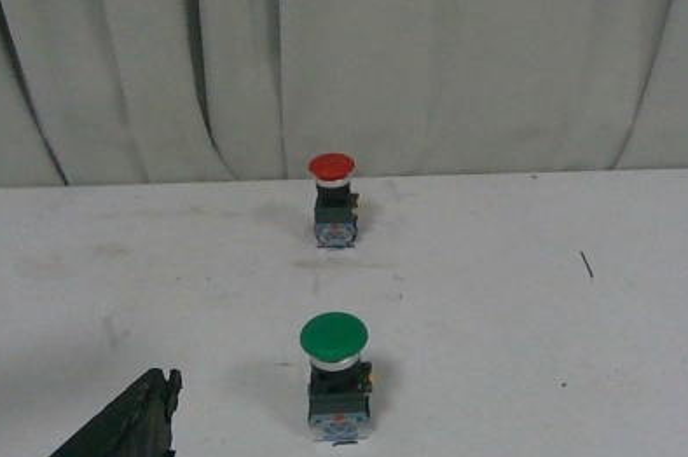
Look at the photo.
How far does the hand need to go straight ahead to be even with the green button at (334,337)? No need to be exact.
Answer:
23 cm ahead.
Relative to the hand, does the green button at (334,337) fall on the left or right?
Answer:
left
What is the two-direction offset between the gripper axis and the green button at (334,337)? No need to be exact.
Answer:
Move the gripper 3 cm left and 19 cm down.
